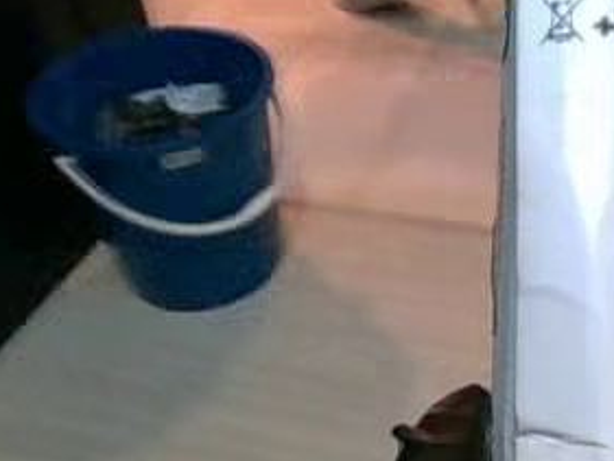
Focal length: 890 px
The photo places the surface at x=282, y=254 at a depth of 129.4 cm.
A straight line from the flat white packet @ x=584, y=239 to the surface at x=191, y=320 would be 116.6 cm long.
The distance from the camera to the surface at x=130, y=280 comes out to 126.9 cm.
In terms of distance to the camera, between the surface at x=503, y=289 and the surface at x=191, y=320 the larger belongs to the surface at x=191, y=320.
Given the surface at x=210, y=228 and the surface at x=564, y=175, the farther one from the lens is the surface at x=210, y=228.
